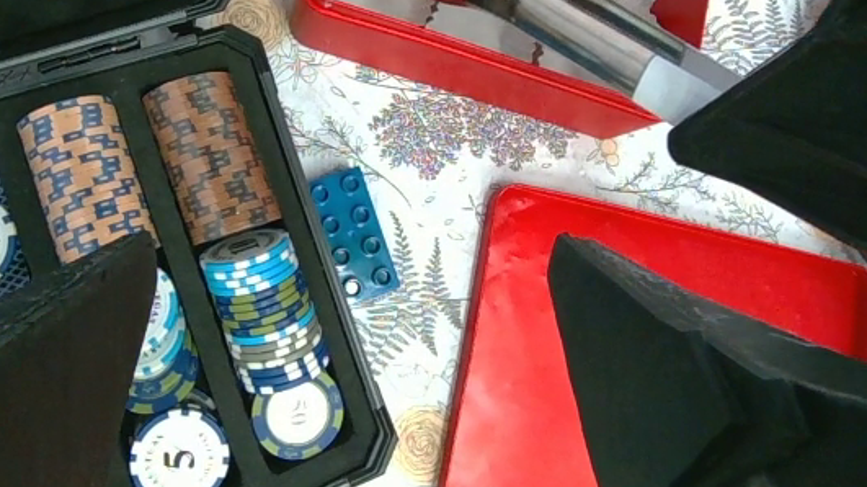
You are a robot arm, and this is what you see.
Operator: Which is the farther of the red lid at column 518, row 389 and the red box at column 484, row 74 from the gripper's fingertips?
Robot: The red lid
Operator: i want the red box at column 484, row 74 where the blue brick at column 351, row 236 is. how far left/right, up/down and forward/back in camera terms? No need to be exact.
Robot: Left 3 in, down 3 in, back 0 in
